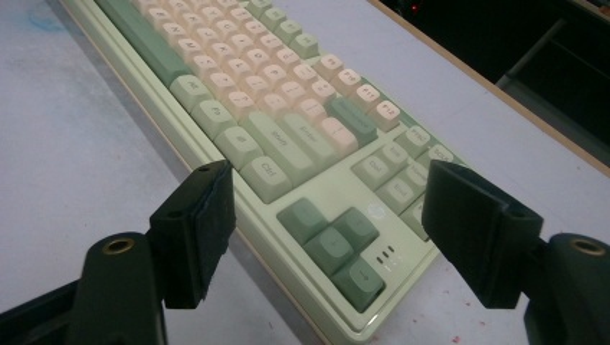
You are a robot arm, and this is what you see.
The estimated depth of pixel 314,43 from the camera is 23.8 centimetres.
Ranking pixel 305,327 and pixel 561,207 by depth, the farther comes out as pixel 561,207.
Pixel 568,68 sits 128.5 centimetres from the camera.
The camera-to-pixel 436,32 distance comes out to 169.9 centimetres.
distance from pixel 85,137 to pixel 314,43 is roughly 16.5 centimetres
